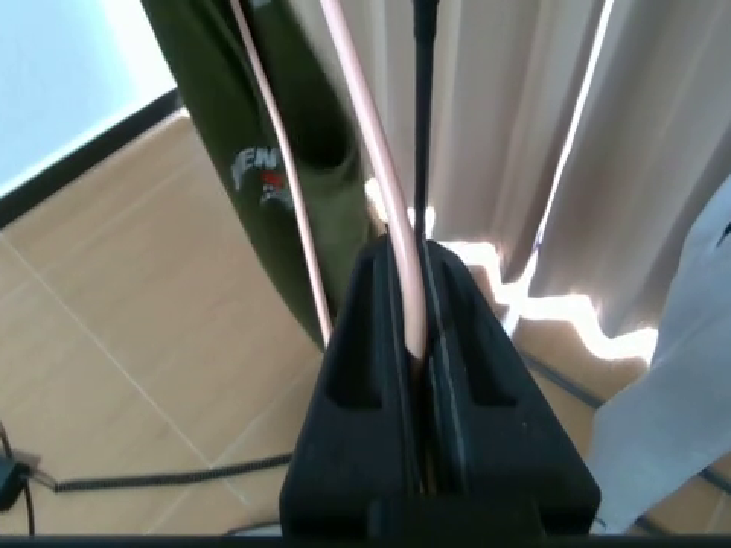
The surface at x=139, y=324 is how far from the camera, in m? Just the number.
1.291
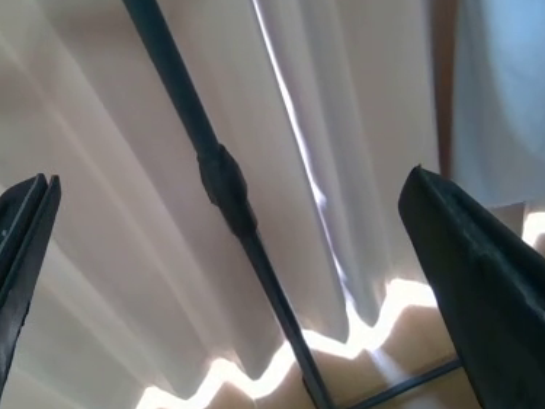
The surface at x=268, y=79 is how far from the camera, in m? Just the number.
0.625
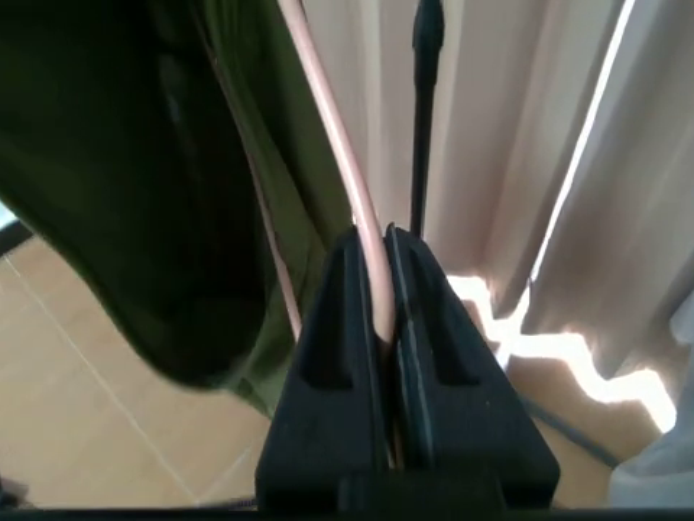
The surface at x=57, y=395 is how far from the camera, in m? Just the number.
1.182
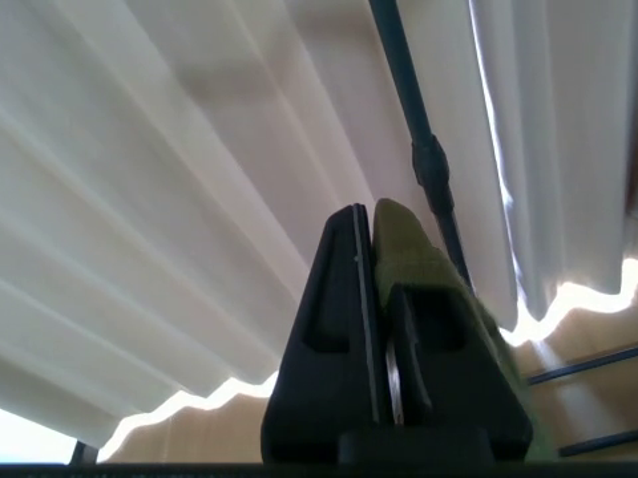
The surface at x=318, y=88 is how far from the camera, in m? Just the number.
0.618
